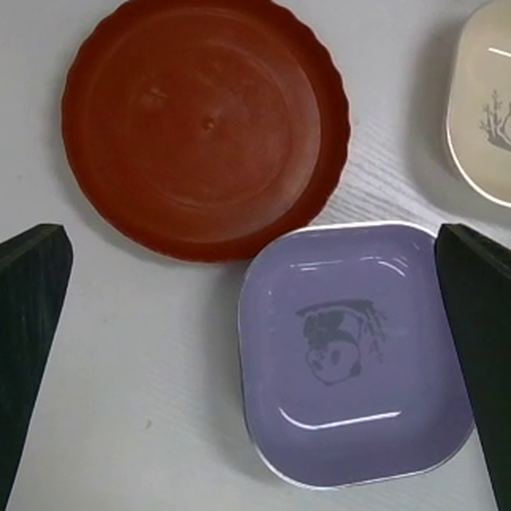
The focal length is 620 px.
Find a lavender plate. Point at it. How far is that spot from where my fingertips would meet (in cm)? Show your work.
Where the fingertips would meet: at (249, 237), depth ≈ 14.9 cm
Lavender plate: at (353, 381), depth ≈ 37.9 cm
Ahead = object depth − fingertip depth = 37.9 − 14.9 = 23.0 cm
Right of the fingertips ≈ 5.4 cm
Down from the fingertips ≈ 11.4 cm
Distance = √(ahead² + right² + down²) = √(23.0² + 5.4² + 11.4²) = 26.2 cm
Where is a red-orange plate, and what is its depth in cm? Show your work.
Pixel: (208, 132)
Opposite edges: (62, 122), (348, 122)
Size in pixels = 348 − 62 = 286 px
True size ≈ 17.3 cm
Depth = focal length × true size ÷ size in pixels = 620 × 17.3 ÷ 286 = 37.5 cm
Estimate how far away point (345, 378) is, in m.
0.378
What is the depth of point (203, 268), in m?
0.372
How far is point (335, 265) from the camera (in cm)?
38.8
